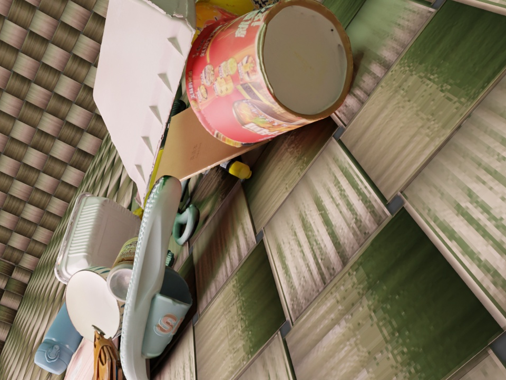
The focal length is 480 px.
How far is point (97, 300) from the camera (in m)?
0.717
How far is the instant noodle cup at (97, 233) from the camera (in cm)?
83.7
